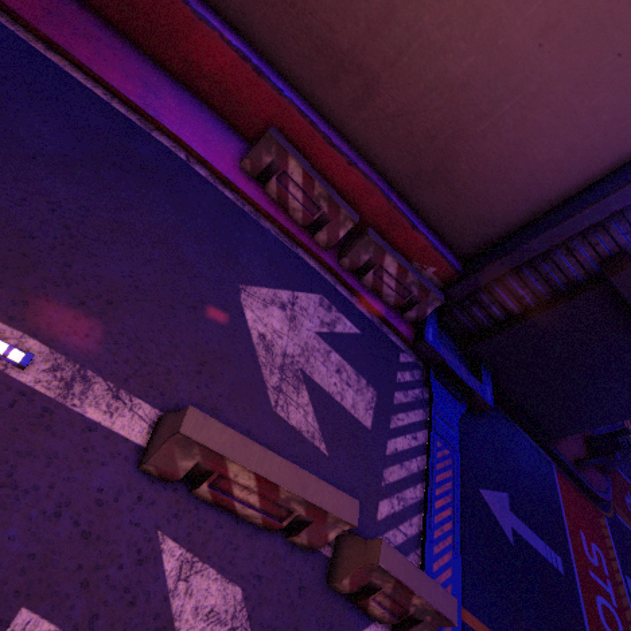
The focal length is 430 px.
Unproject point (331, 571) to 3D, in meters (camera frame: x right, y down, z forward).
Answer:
(0.18, 3.22, 5.49)

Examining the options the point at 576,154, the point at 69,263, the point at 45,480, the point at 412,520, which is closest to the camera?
the point at 45,480

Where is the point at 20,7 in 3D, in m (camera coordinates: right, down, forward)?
(-4.55, -4.74, 6.23)

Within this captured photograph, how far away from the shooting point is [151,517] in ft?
14.1

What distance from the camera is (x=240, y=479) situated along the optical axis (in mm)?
4604

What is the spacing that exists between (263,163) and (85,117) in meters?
3.18

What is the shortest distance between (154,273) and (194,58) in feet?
15.9

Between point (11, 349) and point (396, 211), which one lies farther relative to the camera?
point (396, 211)

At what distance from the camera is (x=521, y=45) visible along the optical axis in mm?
7887

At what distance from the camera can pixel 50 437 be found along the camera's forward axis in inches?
156

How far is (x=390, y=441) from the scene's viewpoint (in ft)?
25.3

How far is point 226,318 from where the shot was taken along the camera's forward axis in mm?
6361

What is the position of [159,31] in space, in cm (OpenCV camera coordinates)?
(-291, -524, 768)

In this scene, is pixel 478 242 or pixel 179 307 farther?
pixel 478 242

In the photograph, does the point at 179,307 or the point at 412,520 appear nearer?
the point at 179,307

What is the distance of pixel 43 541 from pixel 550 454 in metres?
12.6

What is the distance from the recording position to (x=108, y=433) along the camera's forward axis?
437cm

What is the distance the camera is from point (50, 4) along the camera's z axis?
6.73 meters

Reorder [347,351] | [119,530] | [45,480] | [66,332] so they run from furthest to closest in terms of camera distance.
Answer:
[347,351]
[66,332]
[119,530]
[45,480]

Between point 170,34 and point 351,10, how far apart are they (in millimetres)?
3344

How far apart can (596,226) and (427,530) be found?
6.75 metres

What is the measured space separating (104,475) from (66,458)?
1.32 feet

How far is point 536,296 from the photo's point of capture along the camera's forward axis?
10253mm
